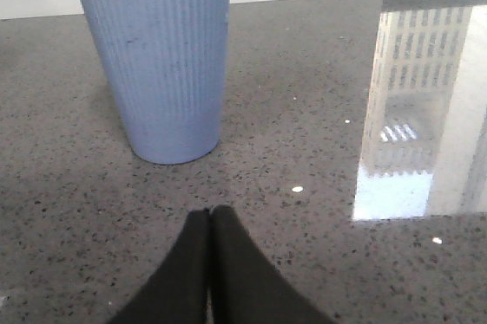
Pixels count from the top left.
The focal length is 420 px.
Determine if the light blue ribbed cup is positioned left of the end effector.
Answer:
yes
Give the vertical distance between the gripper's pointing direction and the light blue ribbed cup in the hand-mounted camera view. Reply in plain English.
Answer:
Should be 31 mm up.
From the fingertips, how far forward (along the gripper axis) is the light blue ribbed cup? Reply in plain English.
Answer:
Approx. 102 mm.
